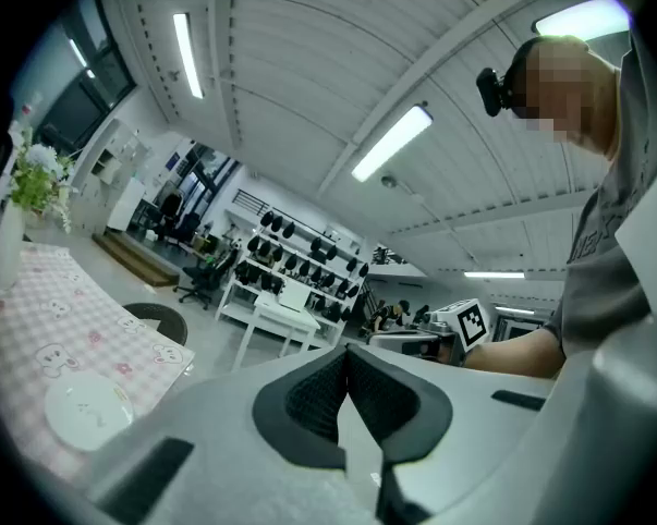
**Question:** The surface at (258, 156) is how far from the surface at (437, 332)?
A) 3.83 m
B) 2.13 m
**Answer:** A

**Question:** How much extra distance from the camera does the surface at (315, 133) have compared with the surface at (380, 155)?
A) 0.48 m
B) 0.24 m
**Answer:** A

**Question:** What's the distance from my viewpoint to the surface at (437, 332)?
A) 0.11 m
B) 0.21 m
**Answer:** B

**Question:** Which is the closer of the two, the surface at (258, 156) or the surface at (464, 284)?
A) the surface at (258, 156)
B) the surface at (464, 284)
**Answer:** A

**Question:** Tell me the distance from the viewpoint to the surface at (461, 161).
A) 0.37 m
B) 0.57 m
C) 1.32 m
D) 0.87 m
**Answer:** C

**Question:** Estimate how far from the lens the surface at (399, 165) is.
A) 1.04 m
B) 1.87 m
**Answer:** B

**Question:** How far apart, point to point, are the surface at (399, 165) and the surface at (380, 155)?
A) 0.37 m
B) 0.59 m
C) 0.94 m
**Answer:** B

